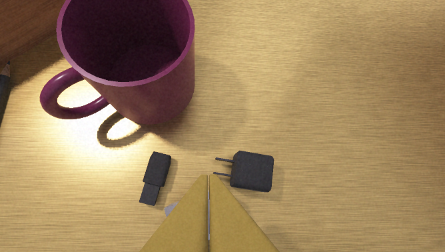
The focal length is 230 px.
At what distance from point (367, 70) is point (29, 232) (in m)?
0.364

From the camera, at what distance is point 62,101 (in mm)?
210

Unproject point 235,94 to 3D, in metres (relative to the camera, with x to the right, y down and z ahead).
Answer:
(0.012, -0.032, 0.234)

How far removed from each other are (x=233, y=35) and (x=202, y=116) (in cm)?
9.9

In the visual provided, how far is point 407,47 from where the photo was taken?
0.275 metres

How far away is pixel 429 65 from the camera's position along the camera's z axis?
10.71 inches

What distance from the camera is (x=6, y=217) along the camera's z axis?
0.586 ft

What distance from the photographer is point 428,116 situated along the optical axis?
254 millimetres

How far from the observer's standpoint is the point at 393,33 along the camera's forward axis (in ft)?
0.913

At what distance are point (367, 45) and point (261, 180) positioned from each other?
0.207 m

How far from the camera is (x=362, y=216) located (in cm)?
21.7

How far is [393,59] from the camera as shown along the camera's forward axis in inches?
10.57

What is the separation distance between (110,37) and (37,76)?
0.295 ft

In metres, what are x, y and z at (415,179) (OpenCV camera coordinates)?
(0.190, 0.053, 0.233)

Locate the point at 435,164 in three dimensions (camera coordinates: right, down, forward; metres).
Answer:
(0.215, 0.040, 0.240)

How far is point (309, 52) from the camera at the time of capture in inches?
10.16

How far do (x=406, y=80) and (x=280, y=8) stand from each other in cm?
16.1
